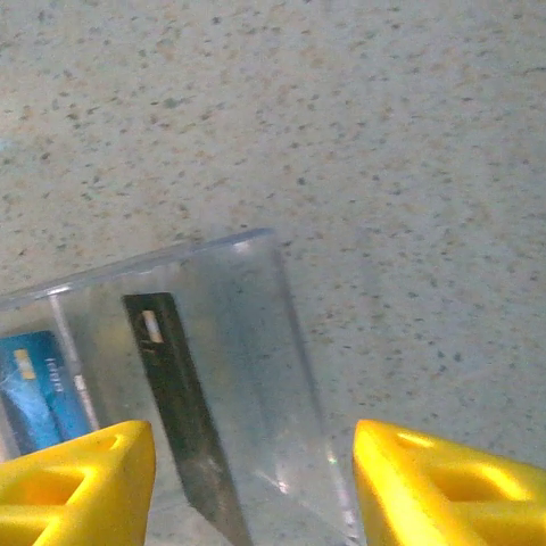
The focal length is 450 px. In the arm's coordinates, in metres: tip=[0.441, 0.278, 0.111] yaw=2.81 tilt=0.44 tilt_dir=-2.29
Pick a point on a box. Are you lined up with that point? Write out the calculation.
Box: at (226, 289)
Where the gripper would land: (212, 347)
Offset right in the picture ≈ 0.006 m
Offset up in the picture ≈ 0.024 m
Picture right, in the arm's axes = (cos(yaw), sin(yaw)) = (cos(2.81), sin(2.81)) = (-0.946, 0.326)
Picture up, in the arm's axes = (-sin(yaw), cos(yaw)) = (-0.326, -0.946)
Move = offset right × picture right + offset up × picture up = 0.006 × (-0.946, 0.326) + 0.024 × (-0.326, -0.946) = (-0.014, -0.021) m
Target = tip + move = (0.441, 0.278) + (-0.014, -0.021) = (0.427, 0.257) m
Length of the move = √((-0.014)² + (-0.021)²) = 0.025 m
Lined up (within 0.02 m)? 0.025 ≥ 0.02, so no
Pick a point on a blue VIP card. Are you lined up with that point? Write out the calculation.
Blue VIP card: at (42, 404)
Where the gripper would land: (212, 347)
Offset right in the picture ≈ -0.061 m
Offset up in the picture ≈ -0.011 m
Picture right, in the arm's axes = (cos(yaw), sin(yaw)) = (cos(2.81), sin(2.81)) = (-0.946, 0.326)
Picture up, in the arm's axes = (-sin(yaw), cos(yaw)) = (-0.326, -0.946)
Move = offset right × picture right + offset up × picture up = -0.061 × (-0.946, 0.326) + (-0.011) × (-0.326, -0.946) = (0.061, -0.009) m
Target = tip + move = (0.441, 0.278) + (0.061, -0.009) = (0.502, 0.269) m
Length of the move = √(0.061² + (-0.009)²) = 0.062 m
Lined up (within 0.02 m)? 0.062 ≥ 0.02, so no
